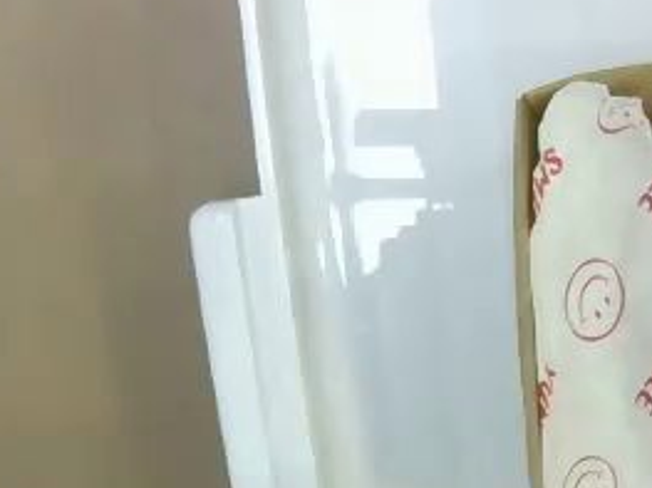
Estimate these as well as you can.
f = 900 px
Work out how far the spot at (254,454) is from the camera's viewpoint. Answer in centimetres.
The depth is 19.0 cm.
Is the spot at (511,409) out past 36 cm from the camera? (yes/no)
no
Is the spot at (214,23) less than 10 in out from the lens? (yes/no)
yes
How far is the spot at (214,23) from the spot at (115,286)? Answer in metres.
About 0.067 m apart.
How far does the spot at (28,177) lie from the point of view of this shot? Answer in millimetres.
About 216 mm.
